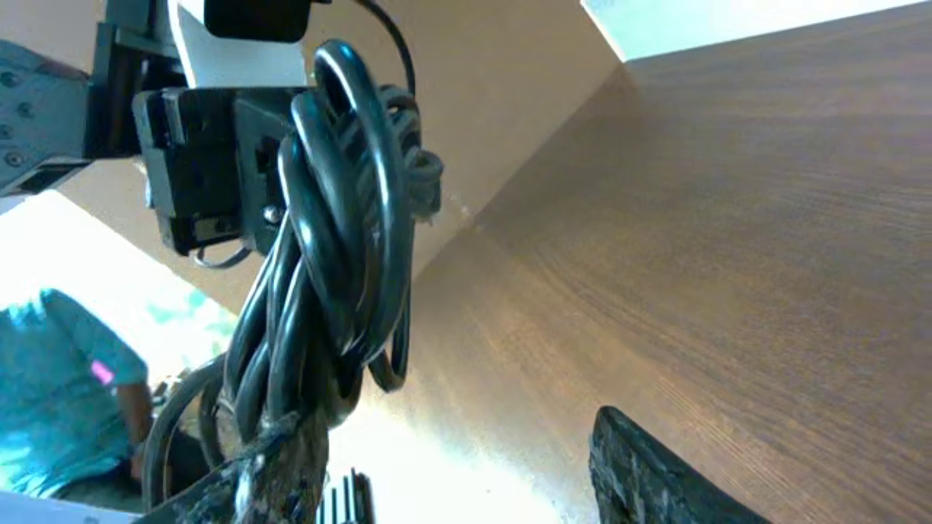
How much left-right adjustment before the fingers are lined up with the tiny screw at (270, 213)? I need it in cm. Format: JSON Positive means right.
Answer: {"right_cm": -7.6}
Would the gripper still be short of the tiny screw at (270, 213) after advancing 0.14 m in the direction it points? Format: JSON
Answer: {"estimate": false}
